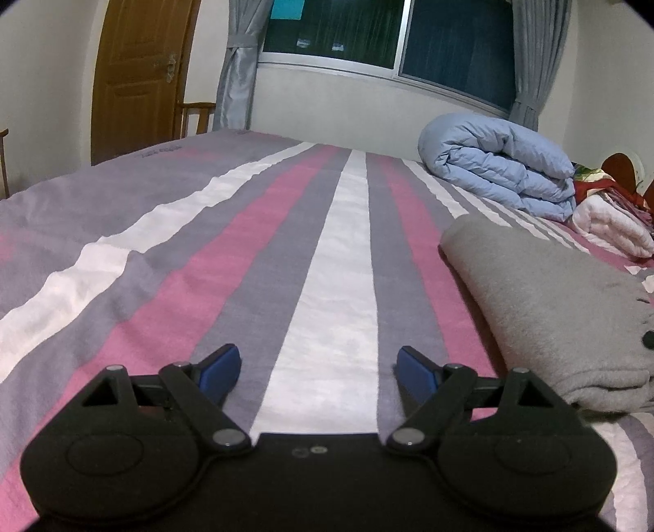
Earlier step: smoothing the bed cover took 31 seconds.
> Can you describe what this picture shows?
A black gripper with blue tips faces a bed with a striped pink, white and greyish-purple cover, with a folded grey cloth item and bundled bedding on the right and a wooden door and curtained window behind.
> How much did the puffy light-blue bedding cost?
Can't tell from the photo.
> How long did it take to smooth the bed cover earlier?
31 seconds.
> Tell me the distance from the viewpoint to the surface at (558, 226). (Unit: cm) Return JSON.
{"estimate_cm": 70.3}
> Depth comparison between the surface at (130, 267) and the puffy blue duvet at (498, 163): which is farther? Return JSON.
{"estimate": "puffy blue duvet at (498, 163)"}
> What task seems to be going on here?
Probably folding or tidying cloth items on a bed.
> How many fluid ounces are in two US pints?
Two US pints equal 32 US fluid ounces.
